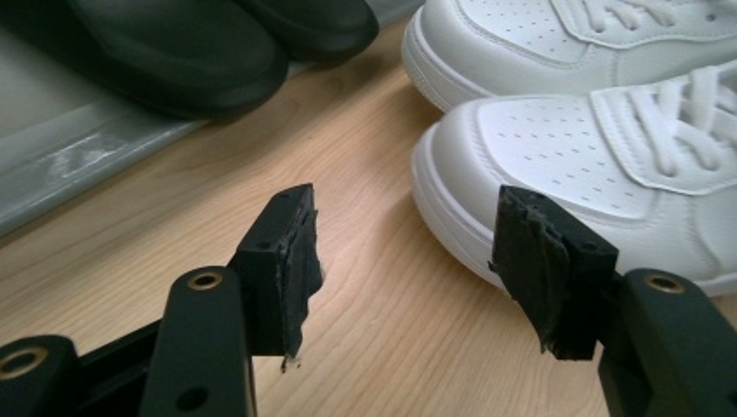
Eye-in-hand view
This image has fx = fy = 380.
<question>Looking at this photo, what's the depth of the surface at (711,152) (inches)? Return JSON.</question>
<answer>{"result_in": 5.9}</answer>
<question>how far away is the surface at (501,233) from the camera in this shot
I need it in inches. Return JSON.</question>
<answer>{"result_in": 4.0}</answer>
<question>In this image, which is closer: the surface at (105,117) or the surface at (291,317)? Return JSON.</question>
<answer>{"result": "surface at (291,317)"}</answer>
<question>the camera and the surface at (409,113) less than 7 inches apart? Return JSON.</question>
<answer>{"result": false}</answer>
<question>What distance separates the surface at (564,131) from the camera (inches)? Return JSON.</question>
<answer>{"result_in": 6.5}</answer>
<question>In the actual world, the surface at (529,82) is how far from the surface at (711,152) (inches)? Return JSON.</question>
<answer>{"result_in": 3.4}</answer>
<question>Find the real distance, not the image one, between the surface at (564,131) and the surface at (105,117). I need it in inches. Return JSON.</question>
<answer>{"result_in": 8.9}</answer>
<question>Does the surface at (529,82) sit beyond the 20 inches mark from the camera? Return JSON.</question>
<answer>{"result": false}</answer>
